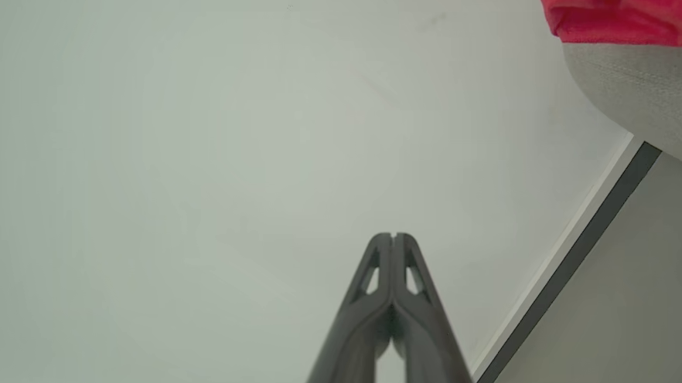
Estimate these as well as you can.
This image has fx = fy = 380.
Camera distance of point (492,183)? Measure in centimeters. Round it. Number only. Answer: 60
Is it point (290,338) or point (93,92) that's closer to the camera? Answer: point (93,92)
Please give distance of point (534,149) from point (131,245). Measure in centimeters. Round it. Number only. Answer: 70
